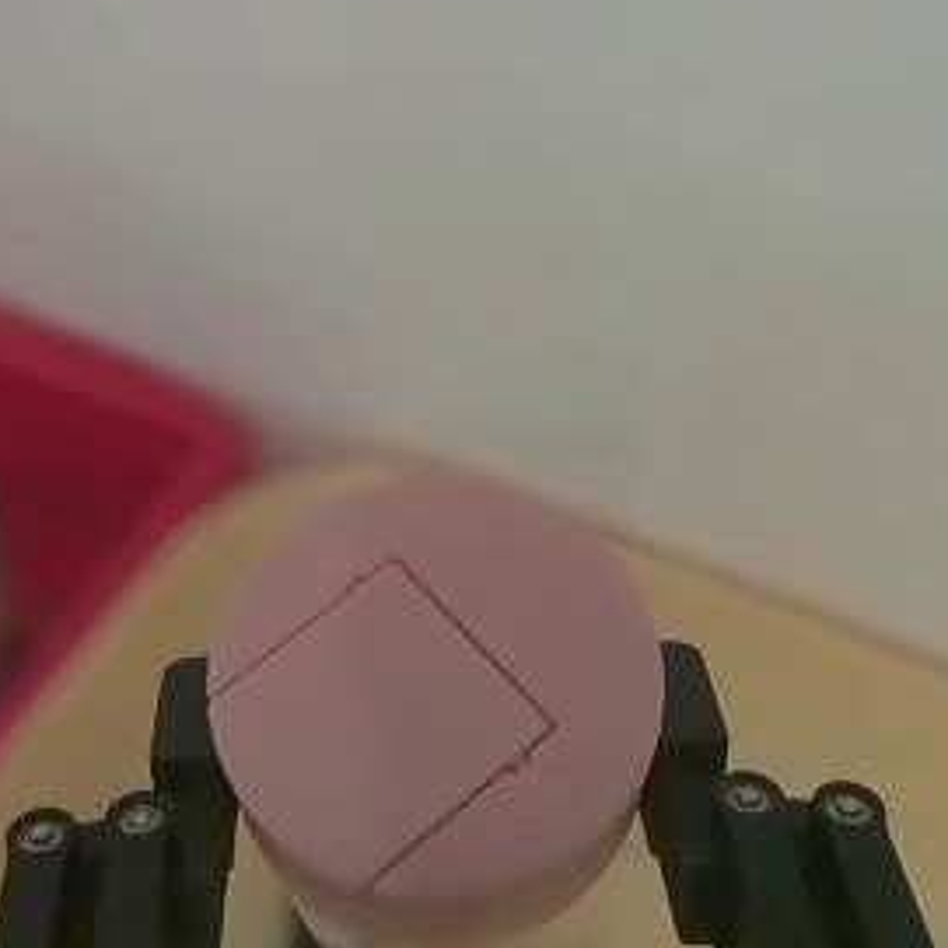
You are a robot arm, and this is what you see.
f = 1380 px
1. How wide does the hand have to open to take the pink-lidded jar, in millimetres? No need to be exact.
51 mm
2. What's the depth of the pink-lidded jar in this frame, in millimetres? No need to be exact.
154 mm
